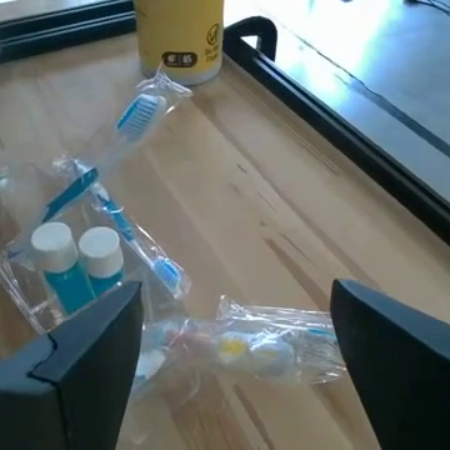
(1) From the white cap at (99, 243), is the gripper toward the left or right edge of the image?
(A) left
(B) right
Solution: B
(2) Would the gripper fingertips undershoot the white cap at (99, 243) given a forward move of 9in?
(A) Yes
(B) No
Solution: B
